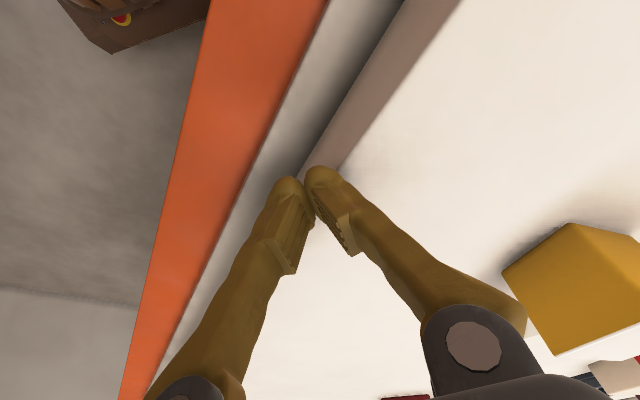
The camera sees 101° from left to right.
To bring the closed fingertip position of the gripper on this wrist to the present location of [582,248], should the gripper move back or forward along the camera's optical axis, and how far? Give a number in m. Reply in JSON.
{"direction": "forward", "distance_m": 0.020}

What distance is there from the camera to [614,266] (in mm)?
142

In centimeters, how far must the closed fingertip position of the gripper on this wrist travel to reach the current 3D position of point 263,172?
6.4

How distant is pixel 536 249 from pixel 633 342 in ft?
0.202

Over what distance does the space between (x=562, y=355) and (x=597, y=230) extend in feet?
0.262

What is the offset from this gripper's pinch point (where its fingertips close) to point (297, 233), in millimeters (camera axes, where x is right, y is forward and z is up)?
(-4, -21, -18)

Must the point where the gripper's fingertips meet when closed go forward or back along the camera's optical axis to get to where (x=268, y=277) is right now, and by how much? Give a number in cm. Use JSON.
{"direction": "back", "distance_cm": 3.7}

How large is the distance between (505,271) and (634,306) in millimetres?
68

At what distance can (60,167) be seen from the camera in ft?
3.547

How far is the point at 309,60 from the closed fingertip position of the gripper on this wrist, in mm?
70

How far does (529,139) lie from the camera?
0.403 feet

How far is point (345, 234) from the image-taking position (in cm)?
9.9

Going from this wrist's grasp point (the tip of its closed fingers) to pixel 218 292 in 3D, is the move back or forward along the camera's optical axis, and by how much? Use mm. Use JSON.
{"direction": "back", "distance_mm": 49}

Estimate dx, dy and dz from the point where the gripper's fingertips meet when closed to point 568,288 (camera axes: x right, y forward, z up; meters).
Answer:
(0.154, 0.023, -0.056)

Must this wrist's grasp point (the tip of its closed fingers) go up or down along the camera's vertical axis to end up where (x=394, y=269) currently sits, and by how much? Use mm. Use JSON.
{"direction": "down", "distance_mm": 23}

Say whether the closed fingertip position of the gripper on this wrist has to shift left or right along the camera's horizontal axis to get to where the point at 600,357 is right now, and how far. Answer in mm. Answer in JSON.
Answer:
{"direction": "right", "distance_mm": 177}

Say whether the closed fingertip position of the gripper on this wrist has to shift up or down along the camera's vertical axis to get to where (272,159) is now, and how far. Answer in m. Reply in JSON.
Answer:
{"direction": "up", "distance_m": 0.024}

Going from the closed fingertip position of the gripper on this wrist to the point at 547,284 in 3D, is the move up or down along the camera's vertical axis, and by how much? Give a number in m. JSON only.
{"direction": "down", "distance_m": 0.057}

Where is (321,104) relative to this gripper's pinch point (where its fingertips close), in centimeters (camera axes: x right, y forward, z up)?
(0.6, 2.1, 5.3)

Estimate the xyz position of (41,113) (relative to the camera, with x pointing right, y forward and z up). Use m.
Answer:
(-0.977, 0.931, 0.304)
